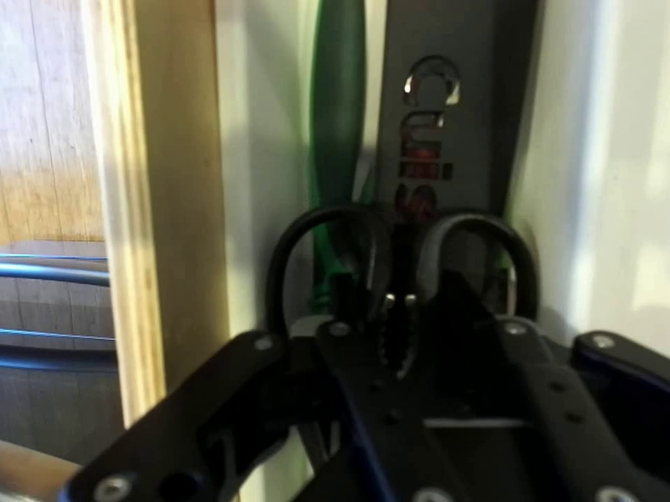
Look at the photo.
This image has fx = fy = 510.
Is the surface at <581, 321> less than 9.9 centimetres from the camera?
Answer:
no
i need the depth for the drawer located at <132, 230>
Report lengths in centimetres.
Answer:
It's about 11.0 centimetres away.
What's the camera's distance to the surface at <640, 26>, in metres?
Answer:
0.157 metres or so.
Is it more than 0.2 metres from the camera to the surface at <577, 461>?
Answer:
no
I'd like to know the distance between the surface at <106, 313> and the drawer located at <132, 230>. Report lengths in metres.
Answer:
0.546 metres or so.
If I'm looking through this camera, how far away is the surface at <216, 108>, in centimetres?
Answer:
Estimated at 14.0 centimetres.
